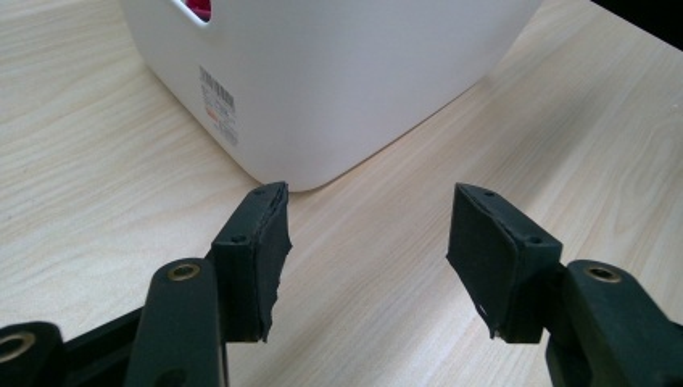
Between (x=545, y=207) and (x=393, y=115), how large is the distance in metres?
0.125

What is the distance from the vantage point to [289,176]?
0.575 feet

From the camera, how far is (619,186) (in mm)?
258

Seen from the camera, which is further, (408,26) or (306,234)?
(306,234)

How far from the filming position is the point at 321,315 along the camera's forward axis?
16.6cm

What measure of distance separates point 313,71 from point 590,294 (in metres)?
0.104

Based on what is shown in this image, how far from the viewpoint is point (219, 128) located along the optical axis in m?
0.176

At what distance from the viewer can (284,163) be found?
167 millimetres

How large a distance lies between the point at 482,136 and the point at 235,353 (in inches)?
8.50

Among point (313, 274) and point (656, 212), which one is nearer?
point (313, 274)

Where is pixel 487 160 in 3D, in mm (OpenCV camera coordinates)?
(103, -24, 245)

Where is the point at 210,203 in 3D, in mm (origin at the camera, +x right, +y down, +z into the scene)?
(-70, 5, 186)

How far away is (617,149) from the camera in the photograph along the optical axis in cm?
28.2

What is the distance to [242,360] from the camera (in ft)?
0.489

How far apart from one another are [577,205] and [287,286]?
20.4 cm

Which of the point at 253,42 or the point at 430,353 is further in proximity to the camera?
the point at 430,353

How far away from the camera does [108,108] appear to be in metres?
0.207

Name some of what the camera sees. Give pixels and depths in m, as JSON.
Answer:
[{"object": "white bin", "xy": [339, 79], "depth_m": 0.133}]
